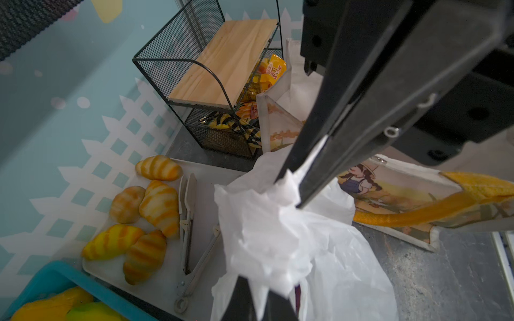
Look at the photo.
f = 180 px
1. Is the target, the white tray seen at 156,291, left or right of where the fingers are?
left
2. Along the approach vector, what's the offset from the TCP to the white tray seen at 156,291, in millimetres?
approx. 135 millimetres
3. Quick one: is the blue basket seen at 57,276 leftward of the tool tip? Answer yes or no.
yes
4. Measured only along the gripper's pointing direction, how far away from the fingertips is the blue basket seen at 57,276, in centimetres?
approx. 12.5 centimetres
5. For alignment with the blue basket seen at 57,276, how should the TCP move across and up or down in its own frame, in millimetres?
left: 335 millimetres; down: 217 millimetres
